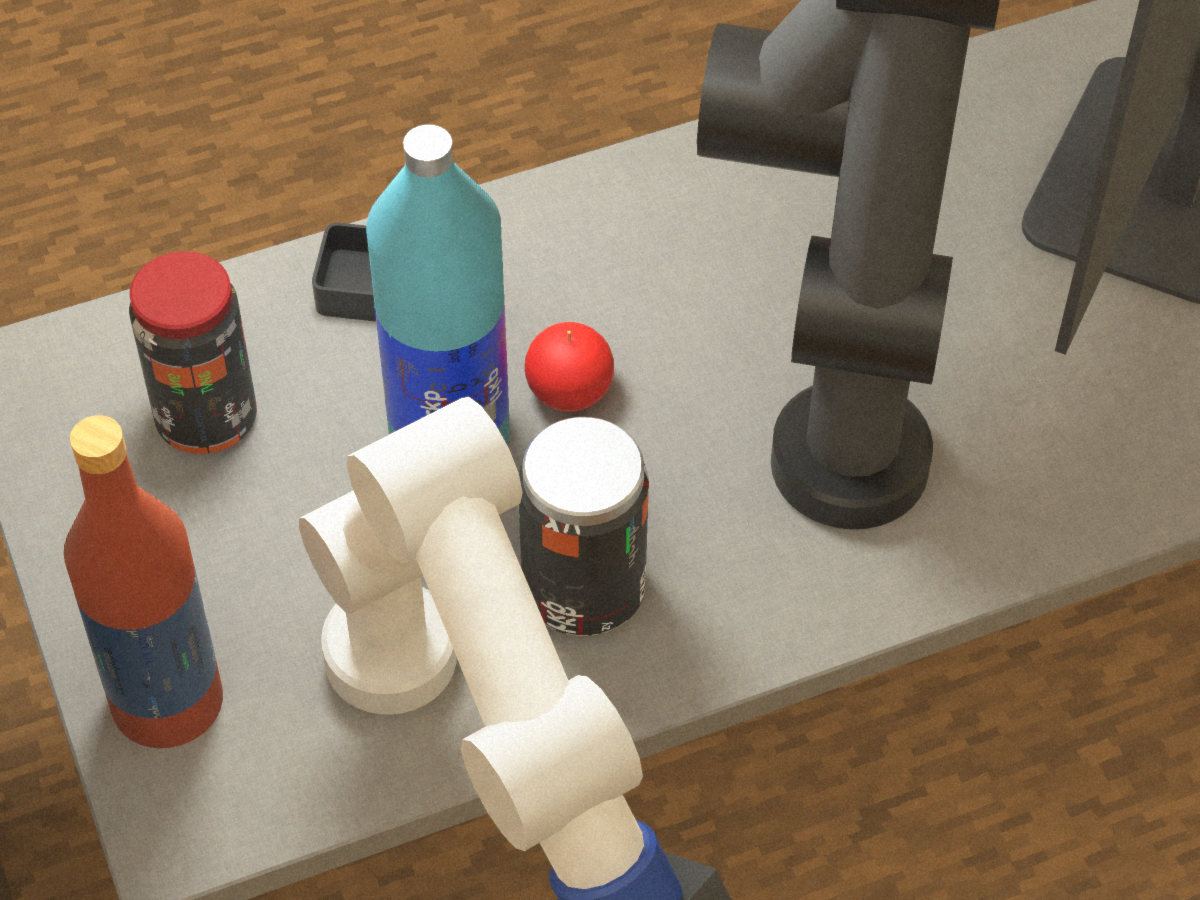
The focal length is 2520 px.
[request] Camera-to-jar at (584, 525) range? Write numbers in words.
[reply] One hundred sixty-two centimetres
[request] Report the depth value at the point at (276, 34). Write numbers in words.
[reply] Two hundred ninety-two centimetres
[request] In this picture, how far from the camera is the bottle at (438, 287)? Write numbers in words.
[reply] One hundred sixty-three centimetres
[request] Of the two, the point at (238, 205) and the point at (1135, 893), which one is farther back?
[reply] The point at (238, 205)
[request] Looking at this photo, what's the depth of the point at (443, 221)? Write numbers in words.
[reply] One hundred sixty centimetres
[request] If I drew a straight line from the jar at (584, 525) to the bottle at (438, 287), how long would it be? Write numbers in words.
[reply] Eighteen centimetres
[request] How far is the point at (562, 634) from where the picture was taken? Write numbers in words.
[reply] One hundred seventy-three centimetres
[request] Depth of the point at (455, 374) from the viewer? Write numbers in words.
[reply] One hundred seventy centimetres
